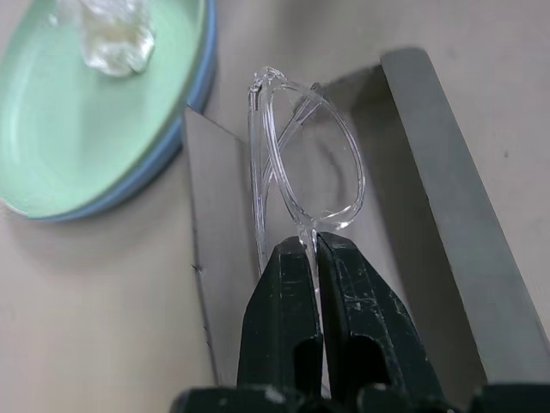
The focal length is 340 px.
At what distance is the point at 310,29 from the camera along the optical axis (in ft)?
0.582

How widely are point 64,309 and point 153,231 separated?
7.9cm

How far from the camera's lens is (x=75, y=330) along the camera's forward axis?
19.8cm

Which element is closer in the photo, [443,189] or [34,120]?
[443,189]

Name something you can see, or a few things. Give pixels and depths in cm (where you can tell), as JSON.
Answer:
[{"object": "clear-framed glasses", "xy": [318, 172]}, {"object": "light blue plate", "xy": [160, 150], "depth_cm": 18.4}]

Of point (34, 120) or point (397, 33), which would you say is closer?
point (397, 33)

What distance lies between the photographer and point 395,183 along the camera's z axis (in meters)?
0.136

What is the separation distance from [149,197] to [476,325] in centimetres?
16.8

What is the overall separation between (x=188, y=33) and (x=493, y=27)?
6.29 inches

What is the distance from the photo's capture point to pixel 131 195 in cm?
20.0

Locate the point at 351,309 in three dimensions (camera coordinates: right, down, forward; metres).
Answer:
(0.015, 0.019, 0.065)

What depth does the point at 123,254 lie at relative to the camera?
0.194m

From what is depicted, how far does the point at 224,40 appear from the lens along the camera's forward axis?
0.198 meters

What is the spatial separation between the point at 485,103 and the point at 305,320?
5.08 inches

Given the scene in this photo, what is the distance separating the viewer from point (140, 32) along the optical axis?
221 millimetres

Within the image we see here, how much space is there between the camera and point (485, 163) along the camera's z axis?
0.443 feet

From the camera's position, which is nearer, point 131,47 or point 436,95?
point 436,95

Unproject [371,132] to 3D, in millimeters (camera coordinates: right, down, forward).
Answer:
(41, -33, 144)
